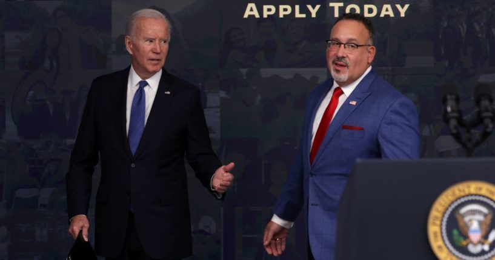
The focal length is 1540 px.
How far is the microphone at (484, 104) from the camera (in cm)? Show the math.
Edges: (481, 82), (491, 132)
Actual span parallel to the image plane ≈ 13.9 cm
Span in the image = √((491 − 481)² + (132 − 82)²) = 51 px
Depth = focal length × actual span ÷ span in the image = 1540 × 13.9 ÷ 51 = 419.7 cm
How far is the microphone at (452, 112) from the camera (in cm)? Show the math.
Edges: (450, 83), (453, 133)
Actual span parallel to the image plane ≈ 14.1 cm
Span in the image = √((453 − 450)² + (133 − 83)²) = 50 px
Depth = focal length × actual span ÷ span in the image = 1540 × 14.1 ÷ 50 = 434.3 cm
